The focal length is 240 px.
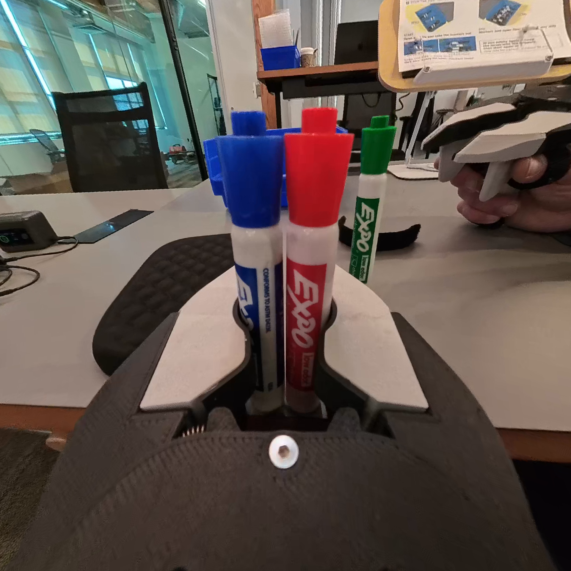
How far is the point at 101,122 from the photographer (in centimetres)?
100.8

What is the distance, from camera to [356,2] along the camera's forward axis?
3342mm

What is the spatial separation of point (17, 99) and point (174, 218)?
21.049ft

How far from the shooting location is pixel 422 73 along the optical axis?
0.431 meters

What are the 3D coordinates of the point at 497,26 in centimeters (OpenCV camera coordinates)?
(39.2, -47.9, 44.2)

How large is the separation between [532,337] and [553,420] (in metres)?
0.060

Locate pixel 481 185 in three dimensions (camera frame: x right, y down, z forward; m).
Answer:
(0.194, -0.100, 0.238)

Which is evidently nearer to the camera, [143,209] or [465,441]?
[465,441]

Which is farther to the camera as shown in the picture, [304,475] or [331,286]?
[331,286]

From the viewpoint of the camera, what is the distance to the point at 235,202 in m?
0.069

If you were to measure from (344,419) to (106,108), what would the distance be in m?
1.416

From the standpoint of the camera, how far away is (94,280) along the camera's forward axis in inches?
9.65

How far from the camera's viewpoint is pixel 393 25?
18.81 inches

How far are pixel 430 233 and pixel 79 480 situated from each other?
336 mm

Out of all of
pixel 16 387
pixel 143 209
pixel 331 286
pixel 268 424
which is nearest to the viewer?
pixel 331 286

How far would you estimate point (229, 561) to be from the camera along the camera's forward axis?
0.037m

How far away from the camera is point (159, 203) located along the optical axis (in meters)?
0.641

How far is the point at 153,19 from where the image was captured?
462.2cm

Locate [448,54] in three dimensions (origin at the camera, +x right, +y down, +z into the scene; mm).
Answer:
(301, -429, 444)

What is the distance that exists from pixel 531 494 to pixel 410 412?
4.89 inches

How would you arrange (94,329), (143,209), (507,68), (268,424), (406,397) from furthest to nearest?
1. (143,209)
2. (507,68)
3. (94,329)
4. (268,424)
5. (406,397)

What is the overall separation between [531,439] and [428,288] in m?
0.112

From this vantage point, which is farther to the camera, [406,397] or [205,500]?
[406,397]
